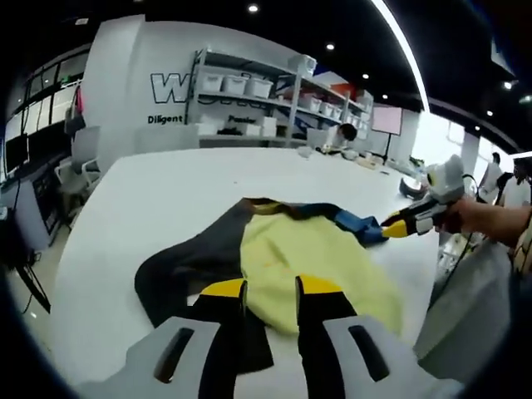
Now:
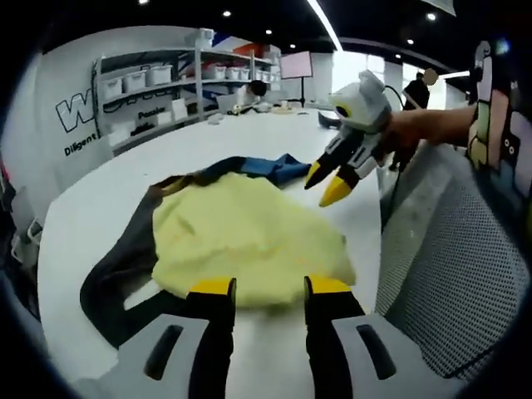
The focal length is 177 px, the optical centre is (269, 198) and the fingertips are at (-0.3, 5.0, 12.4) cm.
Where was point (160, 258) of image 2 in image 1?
[245, 275]
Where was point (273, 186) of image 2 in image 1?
[358, 244]
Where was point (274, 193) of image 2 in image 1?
[360, 252]
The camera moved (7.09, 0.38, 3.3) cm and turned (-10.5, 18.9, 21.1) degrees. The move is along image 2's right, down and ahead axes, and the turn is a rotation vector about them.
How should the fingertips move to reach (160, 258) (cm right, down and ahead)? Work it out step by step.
Match in image 1: (245, 275)
Lens distortion: too large to triangulate
Depth by eye ≈ 19.3 cm
Right of the camera ≈ -14.5 cm
Down from the camera ≈ 7.9 cm
Offset = (right, down, depth) - fingertips = (-14.5, 7.9, 19.3) - (-0.3, 5.0, 12.4) = (-14.2, 2.9, 6.9) cm
Between the fingers? no
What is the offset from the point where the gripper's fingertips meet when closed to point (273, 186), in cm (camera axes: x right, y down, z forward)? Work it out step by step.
Match in image 1: (358, 244)
Lens distortion: too large to triangulate
Depth by eye ≈ 31.0 cm
Right of the camera = (x - centre x) * depth / focal length = (273 - 269) * 31.0 / 177 = 0.7 cm
Down from the camera = (y - centre y) * depth / focal length = (186 - 198) * 31.0 / 177 = -2.1 cm
Offset = (right, down, depth) - fingertips = (0.7, -2.1, 31.0) - (-0.3, 5.0, 12.4) = (1.0, -7.1, 18.6) cm
Between the fingers? no
